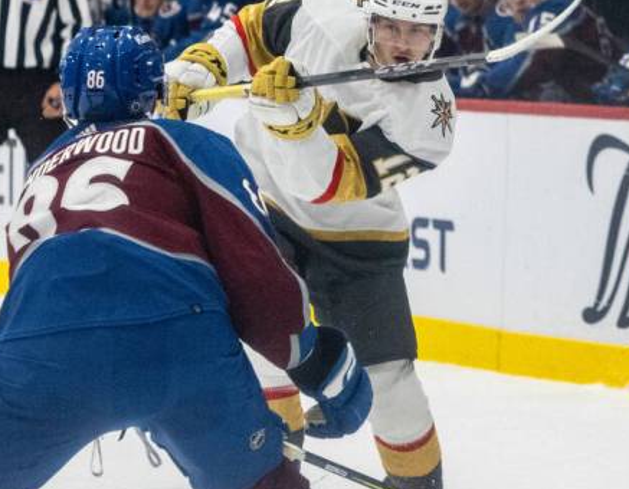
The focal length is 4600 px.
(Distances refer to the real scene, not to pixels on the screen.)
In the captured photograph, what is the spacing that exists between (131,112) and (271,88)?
1577 mm

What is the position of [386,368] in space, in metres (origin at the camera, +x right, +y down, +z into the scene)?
(0.14, 0.25, 9.09)

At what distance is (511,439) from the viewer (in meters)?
11.8

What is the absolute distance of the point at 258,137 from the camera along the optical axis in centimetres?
929

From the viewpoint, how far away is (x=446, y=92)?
28.8 feet

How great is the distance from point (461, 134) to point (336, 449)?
284cm

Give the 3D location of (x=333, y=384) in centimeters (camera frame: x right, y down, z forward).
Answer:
(3, 21, 679)

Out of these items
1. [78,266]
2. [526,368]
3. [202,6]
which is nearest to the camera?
[78,266]

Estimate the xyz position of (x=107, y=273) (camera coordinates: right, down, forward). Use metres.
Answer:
(-0.28, 0.04, 6.20)

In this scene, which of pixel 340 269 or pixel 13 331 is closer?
pixel 13 331

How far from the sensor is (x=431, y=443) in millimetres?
9203

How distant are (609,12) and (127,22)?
250 cm

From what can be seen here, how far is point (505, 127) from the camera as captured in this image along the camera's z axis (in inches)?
556

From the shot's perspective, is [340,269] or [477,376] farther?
[477,376]

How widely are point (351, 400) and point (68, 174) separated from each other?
71cm

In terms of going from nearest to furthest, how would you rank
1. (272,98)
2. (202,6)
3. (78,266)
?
(78,266), (272,98), (202,6)

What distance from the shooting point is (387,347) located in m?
9.07

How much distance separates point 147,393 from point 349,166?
2.27 metres

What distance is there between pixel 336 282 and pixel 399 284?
0.13m

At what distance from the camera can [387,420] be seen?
30.0ft

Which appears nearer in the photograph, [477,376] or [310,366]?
[310,366]

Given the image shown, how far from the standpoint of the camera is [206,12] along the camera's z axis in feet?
58.3

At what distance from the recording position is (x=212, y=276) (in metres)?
6.37
